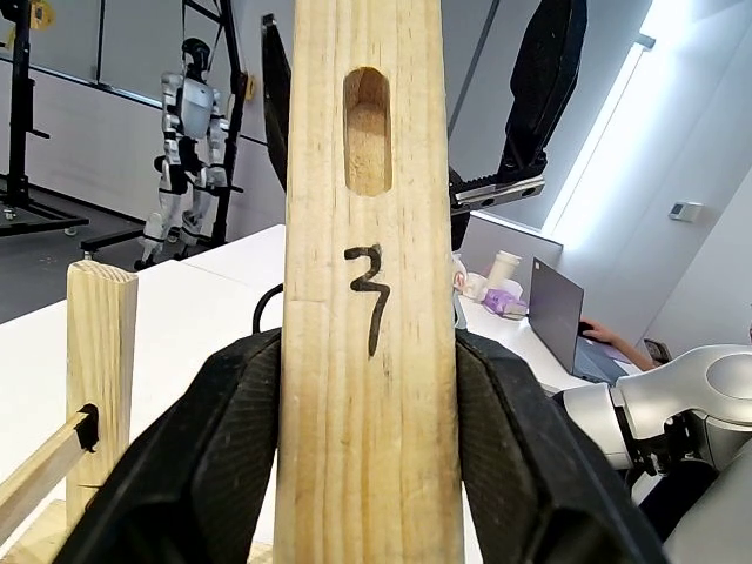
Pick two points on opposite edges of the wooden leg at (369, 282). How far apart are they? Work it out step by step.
Actual span ~ 3.9 cm
Opposite edges: (286, 282), (450, 282)
Span in the image = 450 - 286 = 164 px
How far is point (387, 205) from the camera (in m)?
0.088
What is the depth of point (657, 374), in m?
0.306
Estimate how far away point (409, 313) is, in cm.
8.2
